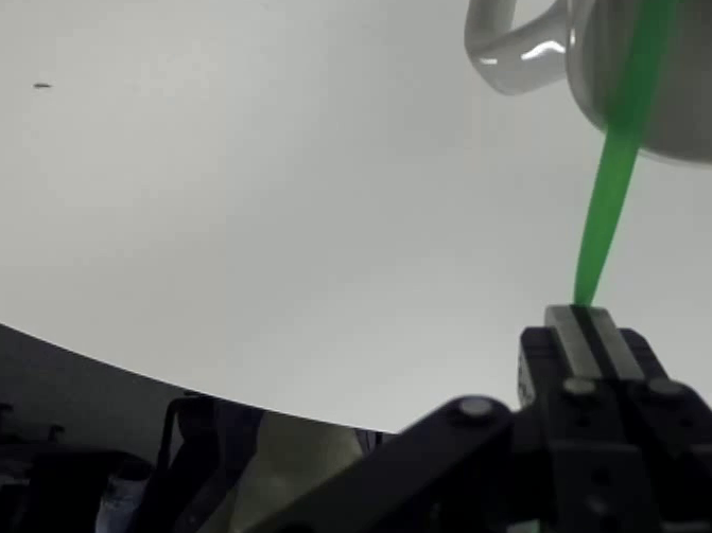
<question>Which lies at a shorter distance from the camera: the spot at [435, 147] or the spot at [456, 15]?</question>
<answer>the spot at [456, 15]</answer>
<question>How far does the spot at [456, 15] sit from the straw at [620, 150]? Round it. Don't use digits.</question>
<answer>thirteen centimetres</answer>
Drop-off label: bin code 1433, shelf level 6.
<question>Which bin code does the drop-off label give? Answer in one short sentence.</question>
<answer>The bin code is 1433.</answer>
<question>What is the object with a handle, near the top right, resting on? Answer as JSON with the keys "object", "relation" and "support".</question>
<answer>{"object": "mug", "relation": "on", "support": "white table"}</answer>
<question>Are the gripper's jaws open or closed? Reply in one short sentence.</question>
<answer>The gripper's jaws are closed.</answer>
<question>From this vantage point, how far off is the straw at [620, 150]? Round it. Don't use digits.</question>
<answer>sixteen centimetres</answer>
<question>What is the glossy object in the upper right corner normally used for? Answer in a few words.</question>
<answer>Holding drinks</answer>
